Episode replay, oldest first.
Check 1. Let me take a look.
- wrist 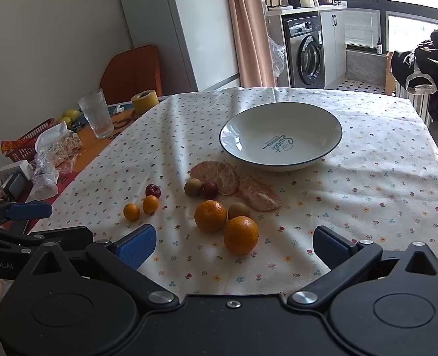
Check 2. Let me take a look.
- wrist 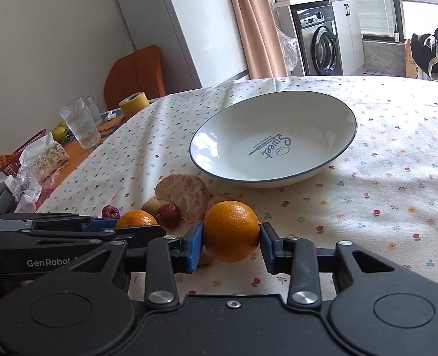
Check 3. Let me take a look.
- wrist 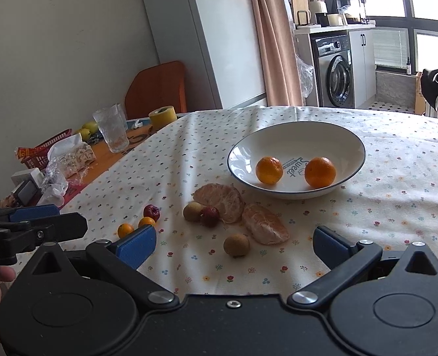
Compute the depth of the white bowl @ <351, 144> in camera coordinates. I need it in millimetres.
336 mm
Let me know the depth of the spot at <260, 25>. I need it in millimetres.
1130 mm
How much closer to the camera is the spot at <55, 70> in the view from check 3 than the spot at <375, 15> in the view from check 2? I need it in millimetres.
743 mm
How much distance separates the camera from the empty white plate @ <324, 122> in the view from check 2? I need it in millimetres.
294 mm
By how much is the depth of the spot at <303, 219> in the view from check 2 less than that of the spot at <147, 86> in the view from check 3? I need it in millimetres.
1118 mm
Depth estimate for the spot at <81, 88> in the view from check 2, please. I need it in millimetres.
1184 mm
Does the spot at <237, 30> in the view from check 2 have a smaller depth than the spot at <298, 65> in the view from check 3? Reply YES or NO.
YES
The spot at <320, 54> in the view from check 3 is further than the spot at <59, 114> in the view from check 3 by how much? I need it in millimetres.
351 mm
